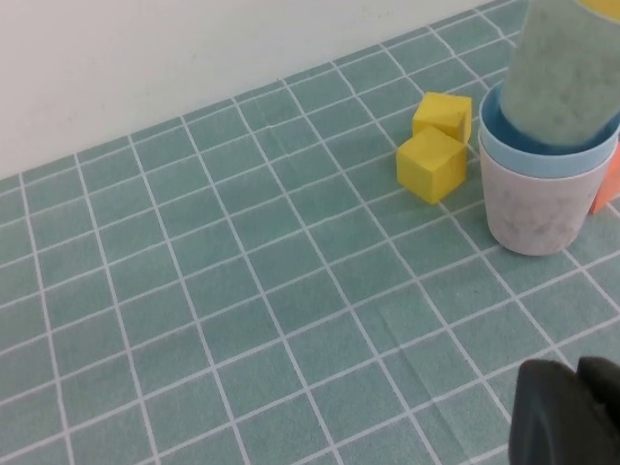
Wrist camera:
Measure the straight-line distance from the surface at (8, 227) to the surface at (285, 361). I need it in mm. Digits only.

271

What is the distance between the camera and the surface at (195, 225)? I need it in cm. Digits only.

52.4

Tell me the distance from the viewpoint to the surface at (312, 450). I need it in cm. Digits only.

39.0

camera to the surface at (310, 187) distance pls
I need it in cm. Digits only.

53.2

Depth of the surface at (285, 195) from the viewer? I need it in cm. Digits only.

53.1

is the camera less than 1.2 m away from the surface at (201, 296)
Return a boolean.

true

